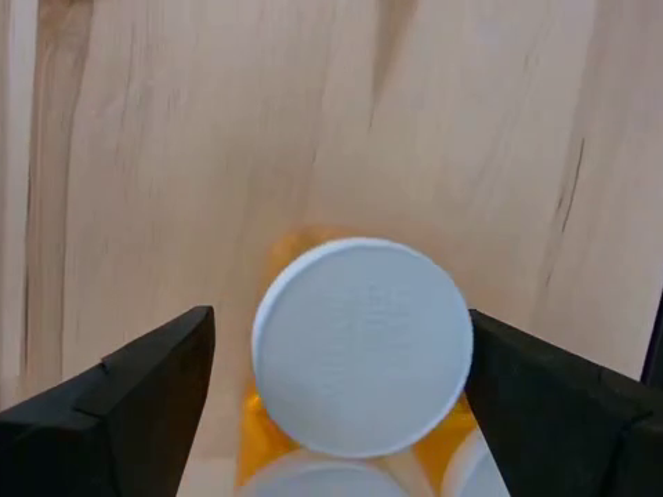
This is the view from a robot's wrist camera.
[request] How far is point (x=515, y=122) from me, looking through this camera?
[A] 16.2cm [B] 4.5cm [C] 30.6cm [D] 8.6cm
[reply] A
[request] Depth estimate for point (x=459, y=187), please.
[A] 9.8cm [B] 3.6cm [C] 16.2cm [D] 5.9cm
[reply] C
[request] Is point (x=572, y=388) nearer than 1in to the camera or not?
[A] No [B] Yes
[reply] A
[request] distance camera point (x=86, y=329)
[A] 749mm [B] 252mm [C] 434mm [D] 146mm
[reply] D
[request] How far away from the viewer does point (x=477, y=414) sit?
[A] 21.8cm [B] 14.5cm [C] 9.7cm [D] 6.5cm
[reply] C
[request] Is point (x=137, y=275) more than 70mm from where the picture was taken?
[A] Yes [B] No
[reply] A
